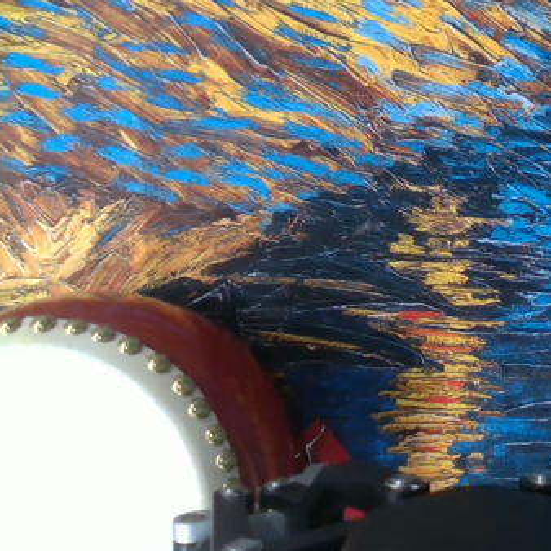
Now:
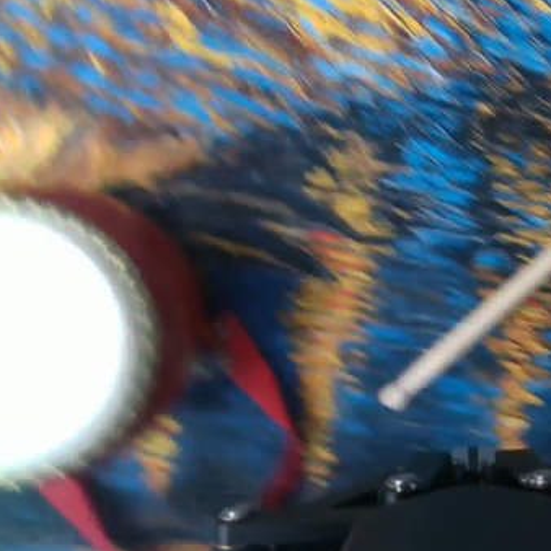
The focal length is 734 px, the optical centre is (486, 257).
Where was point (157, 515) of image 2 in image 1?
out of view
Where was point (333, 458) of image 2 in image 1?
out of view
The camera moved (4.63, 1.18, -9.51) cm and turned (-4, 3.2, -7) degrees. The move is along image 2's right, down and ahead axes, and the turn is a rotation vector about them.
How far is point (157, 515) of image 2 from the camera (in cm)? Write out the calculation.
Match in image 1: out of view, so can't triangulate
Depth by eye ≈ 49.0 cm
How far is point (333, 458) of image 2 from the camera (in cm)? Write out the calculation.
Match in image 1: out of view, so can't triangulate
Depth by eye ≈ 49.9 cm
